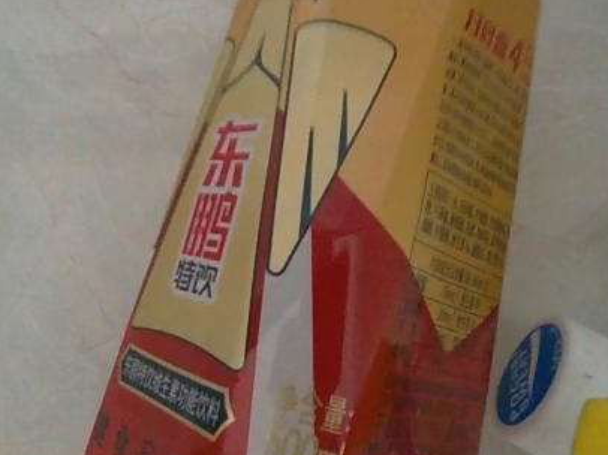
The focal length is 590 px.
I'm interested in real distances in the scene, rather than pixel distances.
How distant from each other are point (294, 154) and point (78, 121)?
0.307 ft

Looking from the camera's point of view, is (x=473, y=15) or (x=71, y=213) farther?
(x=71, y=213)

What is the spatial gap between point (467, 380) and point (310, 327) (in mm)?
34

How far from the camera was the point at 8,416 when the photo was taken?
0.16 meters

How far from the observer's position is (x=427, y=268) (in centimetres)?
9.9

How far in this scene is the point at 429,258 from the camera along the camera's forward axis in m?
0.10

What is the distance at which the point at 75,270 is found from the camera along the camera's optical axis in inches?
6.37

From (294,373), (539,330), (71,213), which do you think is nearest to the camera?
(294,373)

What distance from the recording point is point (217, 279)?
0.10 metres

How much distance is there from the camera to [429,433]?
0.327 ft

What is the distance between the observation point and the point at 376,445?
9.2 centimetres

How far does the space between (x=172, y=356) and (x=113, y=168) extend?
0.263ft

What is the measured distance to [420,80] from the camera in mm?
100

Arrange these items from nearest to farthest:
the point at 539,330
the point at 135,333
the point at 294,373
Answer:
the point at 294,373 < the point at 135,333 < the point at 539,330

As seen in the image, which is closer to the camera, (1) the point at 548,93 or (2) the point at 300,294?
(2) the point at 300,294

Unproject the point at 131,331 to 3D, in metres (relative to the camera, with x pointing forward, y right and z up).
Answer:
(0.114, -0.034, -0.020)

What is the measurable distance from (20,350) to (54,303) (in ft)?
0.05

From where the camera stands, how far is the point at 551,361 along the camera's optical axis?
12.5 centimetres

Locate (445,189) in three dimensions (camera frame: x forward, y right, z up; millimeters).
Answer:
(101, 24, 7)

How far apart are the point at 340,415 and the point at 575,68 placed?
0.426ft

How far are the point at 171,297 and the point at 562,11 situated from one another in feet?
0.46

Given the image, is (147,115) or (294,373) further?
(147,115)

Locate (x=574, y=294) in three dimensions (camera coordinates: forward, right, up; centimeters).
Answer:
(16.4, 7.4, -1.8)
